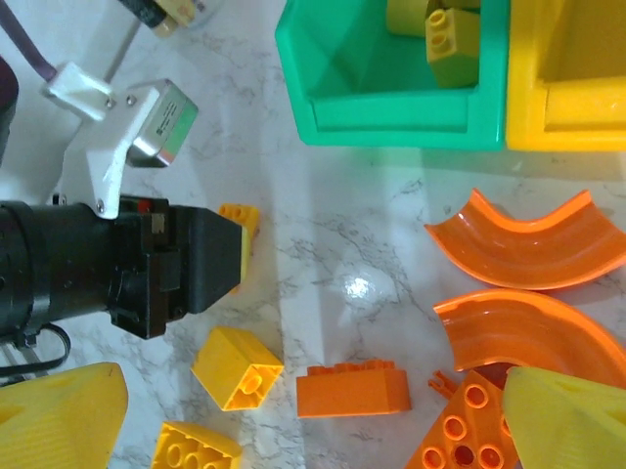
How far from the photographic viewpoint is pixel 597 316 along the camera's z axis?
0.16 m

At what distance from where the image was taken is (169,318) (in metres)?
0.20

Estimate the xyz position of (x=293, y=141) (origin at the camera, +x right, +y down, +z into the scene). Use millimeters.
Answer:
(-14, -73, 291)

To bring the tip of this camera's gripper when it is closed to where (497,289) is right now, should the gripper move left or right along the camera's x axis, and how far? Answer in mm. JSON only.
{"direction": "right", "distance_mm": 82}

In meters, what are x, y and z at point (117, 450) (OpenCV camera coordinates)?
(-0.148, 0.162, 0.289)

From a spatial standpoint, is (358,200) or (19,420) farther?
(358,200)

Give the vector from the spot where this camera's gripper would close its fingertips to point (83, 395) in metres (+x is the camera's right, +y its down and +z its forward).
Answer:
(-0.048, -0.004, -0.015)

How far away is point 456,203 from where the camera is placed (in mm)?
211

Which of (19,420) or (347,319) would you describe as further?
(347,319)

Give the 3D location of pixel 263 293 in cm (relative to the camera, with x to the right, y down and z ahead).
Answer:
(-3.3, 3.8, 26.2)

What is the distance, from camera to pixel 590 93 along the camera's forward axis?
150 mm

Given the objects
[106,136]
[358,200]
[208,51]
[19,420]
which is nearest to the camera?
[19,420]

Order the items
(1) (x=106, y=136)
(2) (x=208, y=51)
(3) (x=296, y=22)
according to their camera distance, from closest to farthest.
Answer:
(1) (x=106, y=136) < (3) (x=296, y=22) < (2) (x=208, y=51)

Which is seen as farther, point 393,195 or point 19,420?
point 393,195

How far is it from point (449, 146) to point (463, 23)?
73mm

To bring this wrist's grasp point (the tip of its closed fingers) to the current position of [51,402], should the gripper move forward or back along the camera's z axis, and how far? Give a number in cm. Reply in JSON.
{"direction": "back", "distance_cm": 2.3}

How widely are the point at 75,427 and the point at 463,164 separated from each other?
0.21 metres

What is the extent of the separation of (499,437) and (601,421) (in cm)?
10.2

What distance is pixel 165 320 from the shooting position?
200 millimetres

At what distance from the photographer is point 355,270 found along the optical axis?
0.23 meters

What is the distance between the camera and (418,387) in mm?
193

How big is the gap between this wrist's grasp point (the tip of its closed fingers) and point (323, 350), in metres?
0.14

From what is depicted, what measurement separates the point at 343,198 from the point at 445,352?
0.11m

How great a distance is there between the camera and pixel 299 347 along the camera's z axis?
23.5cm

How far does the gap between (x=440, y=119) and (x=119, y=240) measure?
0.17m

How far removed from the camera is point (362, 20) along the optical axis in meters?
0.26

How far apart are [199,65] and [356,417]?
0.37 meters
